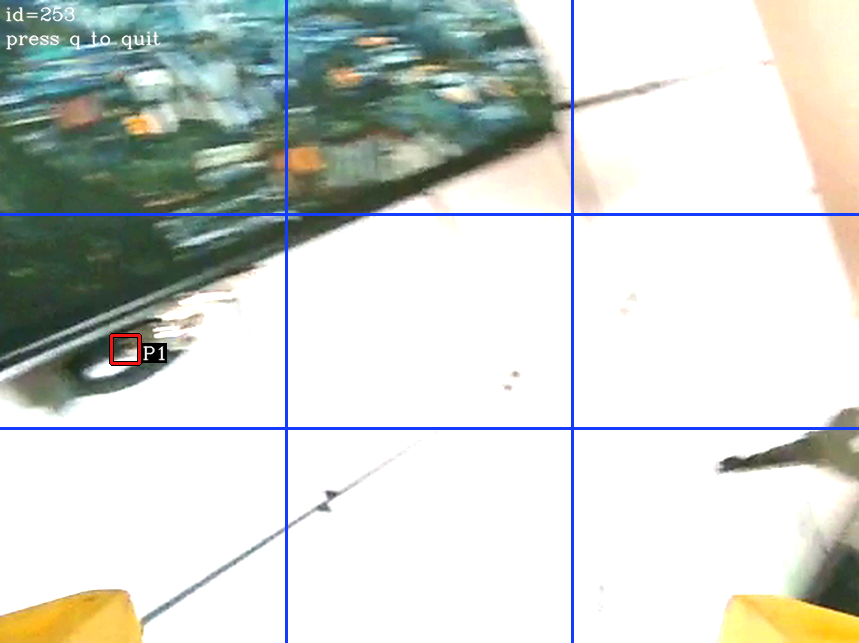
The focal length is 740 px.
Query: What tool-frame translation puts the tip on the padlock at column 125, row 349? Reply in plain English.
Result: I can touch the padlock at column 125, row 349 with my fingertips by moving 61 mm left, 8 mm up and 64 mm forward.
